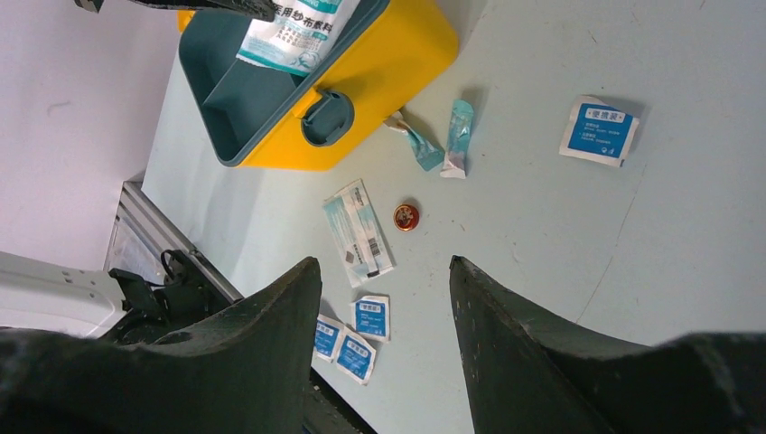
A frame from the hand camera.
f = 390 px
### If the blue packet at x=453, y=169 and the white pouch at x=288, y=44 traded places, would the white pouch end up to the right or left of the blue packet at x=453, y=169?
right

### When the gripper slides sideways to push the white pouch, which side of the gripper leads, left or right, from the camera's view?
left

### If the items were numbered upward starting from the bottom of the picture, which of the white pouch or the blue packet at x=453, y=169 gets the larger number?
the white pouch

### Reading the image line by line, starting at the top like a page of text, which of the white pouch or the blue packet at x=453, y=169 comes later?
the blue packet

